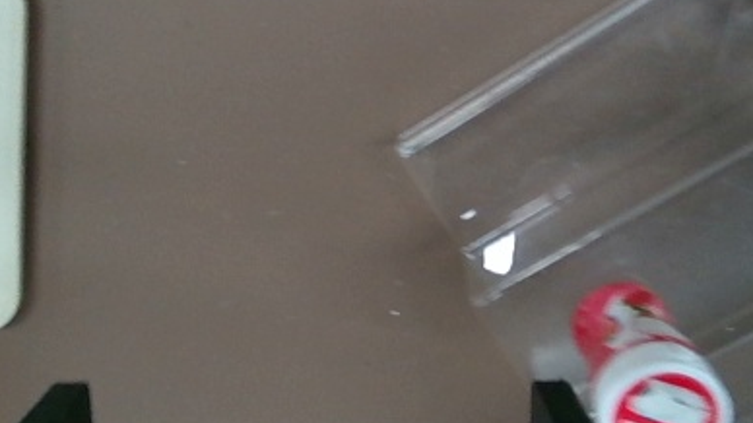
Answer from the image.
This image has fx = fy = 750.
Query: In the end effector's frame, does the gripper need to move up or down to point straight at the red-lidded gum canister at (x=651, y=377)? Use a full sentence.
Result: In the gripper's own frame, pointing straight at the red-lidded gum canister at (x=651, y=377) requires the gripper to move down.
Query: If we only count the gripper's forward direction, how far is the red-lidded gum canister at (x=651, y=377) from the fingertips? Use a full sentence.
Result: The red-lidded gum canister at (x=651, y=377) lies ahead of the gripper tips, along the gripper axis, by 15.5 centimetres.
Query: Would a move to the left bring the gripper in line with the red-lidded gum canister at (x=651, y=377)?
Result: No
